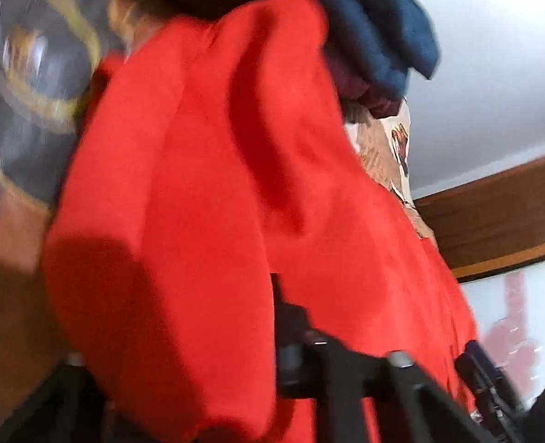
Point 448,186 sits eighty-one inches from the camera.
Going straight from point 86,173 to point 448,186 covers one hundred inches.
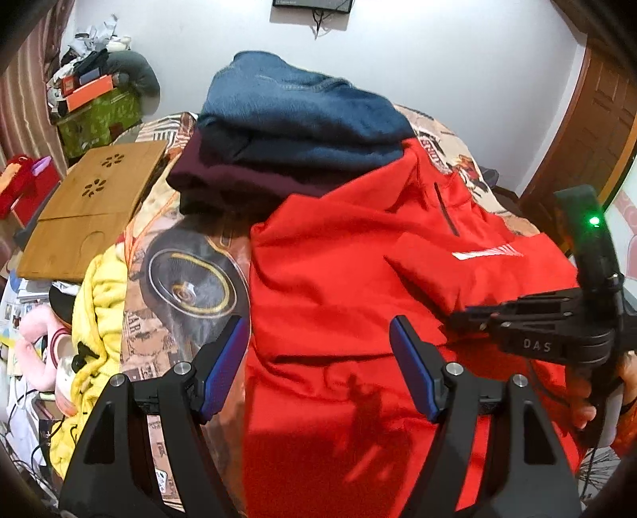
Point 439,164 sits twenty-three inches from the camera.
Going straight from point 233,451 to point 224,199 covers ten inches.
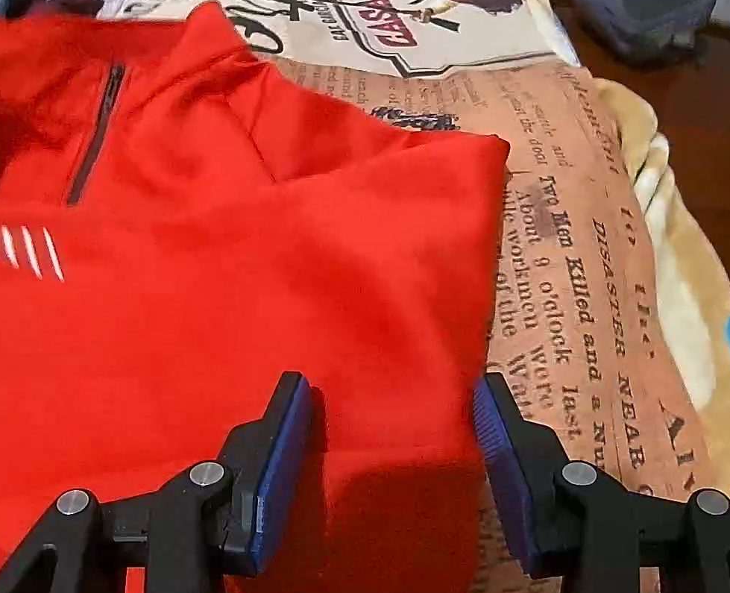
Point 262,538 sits three inches from the camera.
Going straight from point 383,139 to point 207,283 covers five inches.
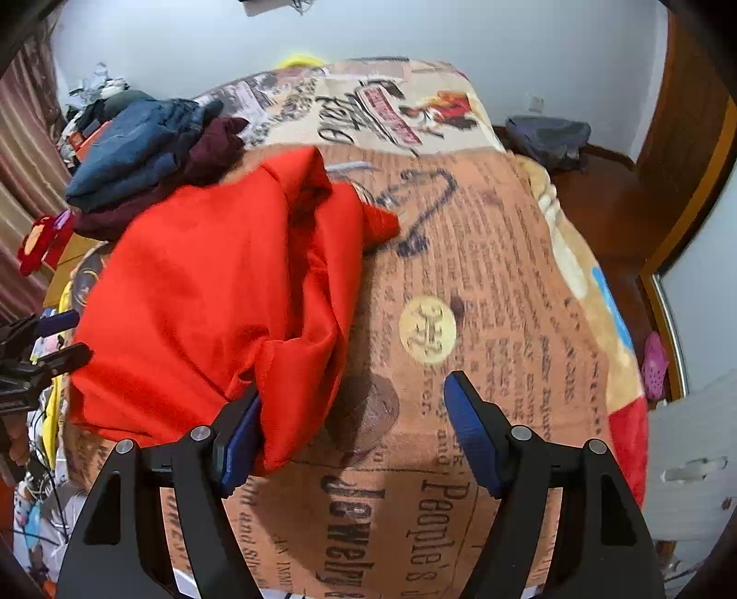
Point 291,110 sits nineteen inches from the camera.
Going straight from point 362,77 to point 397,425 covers twenty-eight inches.
